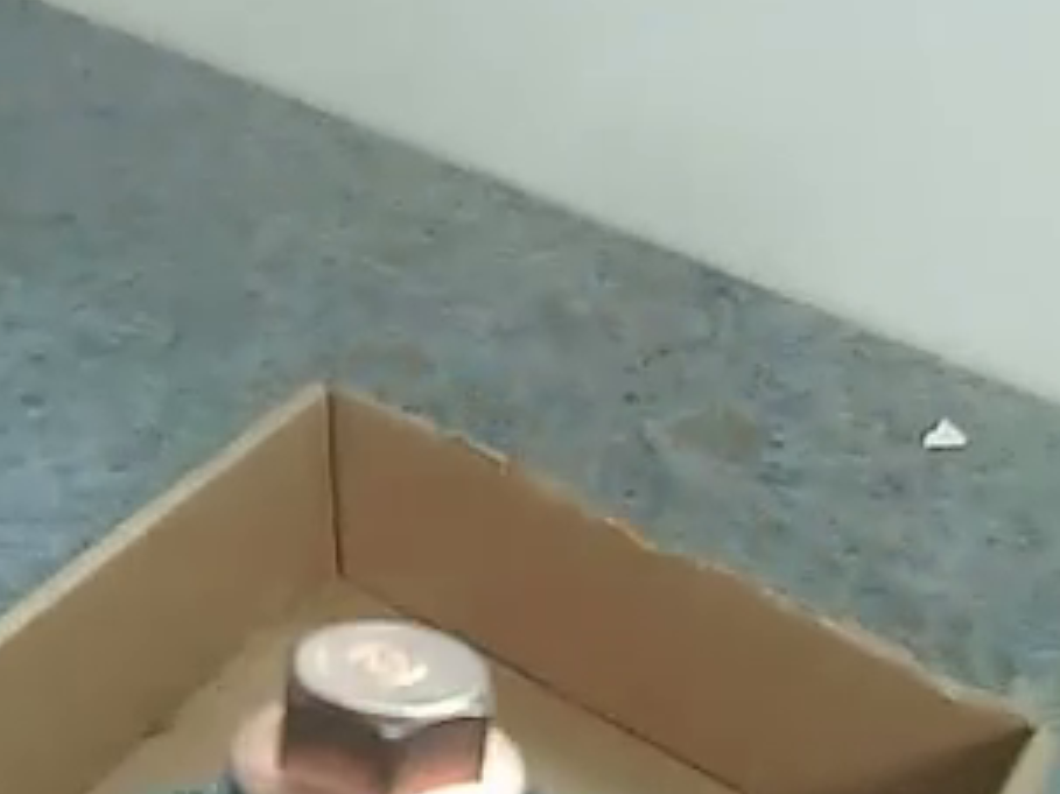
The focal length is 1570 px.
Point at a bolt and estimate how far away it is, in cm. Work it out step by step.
Pixel: (386, 711)
Opposite edges: (284, 698), (488, 727)
Size in the image = sqrt((488 - 284)**2 + (727 - 698)**2) = 206 px
Real size ~ 1.4 cm
Depth = focal length * real size / size in the image = 1570 * 1.4 / 206 = 10.7 cm
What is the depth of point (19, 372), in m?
0.39
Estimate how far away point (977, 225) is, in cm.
38.8
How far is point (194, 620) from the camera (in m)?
0.30
